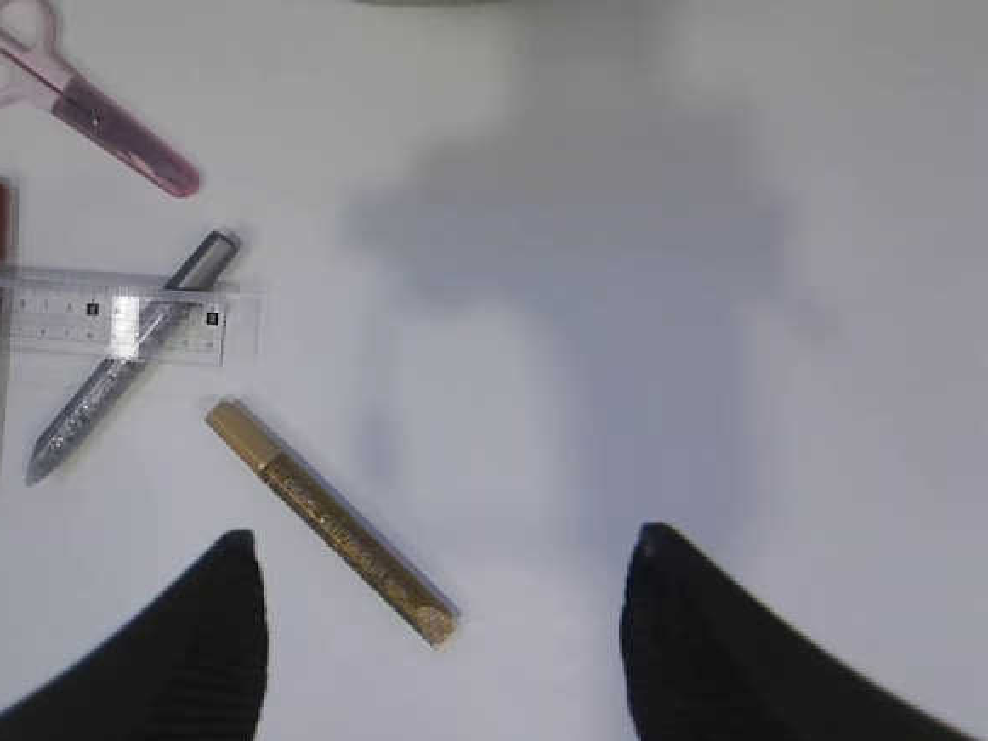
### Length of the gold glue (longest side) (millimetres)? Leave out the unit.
132

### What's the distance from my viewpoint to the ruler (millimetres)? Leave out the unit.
341

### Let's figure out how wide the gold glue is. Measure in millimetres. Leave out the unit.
19

